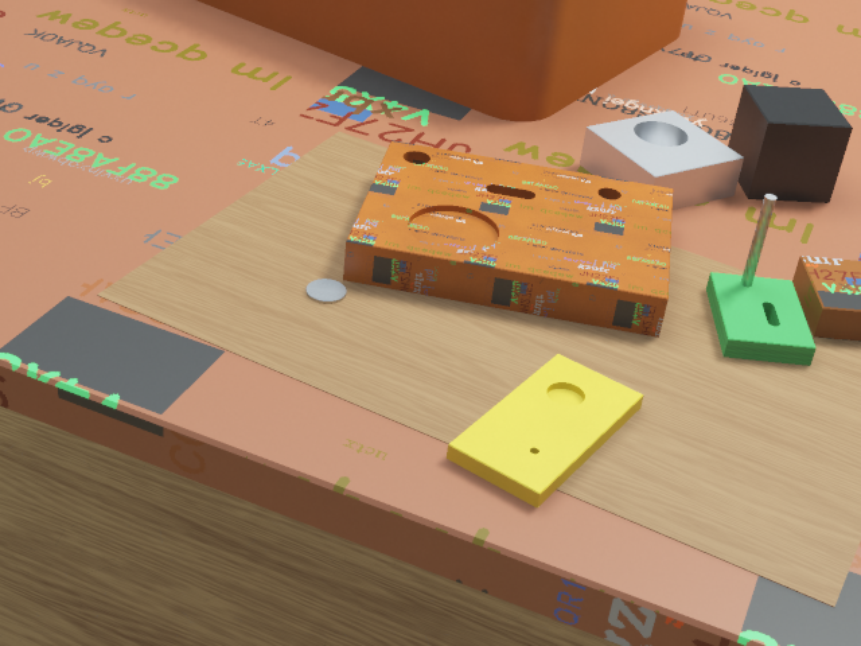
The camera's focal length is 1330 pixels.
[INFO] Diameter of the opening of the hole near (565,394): 19mm
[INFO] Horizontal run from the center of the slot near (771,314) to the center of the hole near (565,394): 143mm
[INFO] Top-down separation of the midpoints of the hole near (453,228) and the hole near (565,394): 132mm
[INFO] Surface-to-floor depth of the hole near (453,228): 4mm
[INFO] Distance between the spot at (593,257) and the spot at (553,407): 118mm
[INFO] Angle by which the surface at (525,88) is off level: 90 deg
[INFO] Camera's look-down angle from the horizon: 34 deg
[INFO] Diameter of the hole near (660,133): 35mm
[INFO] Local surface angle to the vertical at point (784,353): 0 deg
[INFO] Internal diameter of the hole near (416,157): 16mm
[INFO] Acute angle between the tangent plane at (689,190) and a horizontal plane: 90 deg
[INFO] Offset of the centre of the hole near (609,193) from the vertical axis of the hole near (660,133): 93mm
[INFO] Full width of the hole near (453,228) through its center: 51mm
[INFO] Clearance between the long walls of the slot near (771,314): 7mm
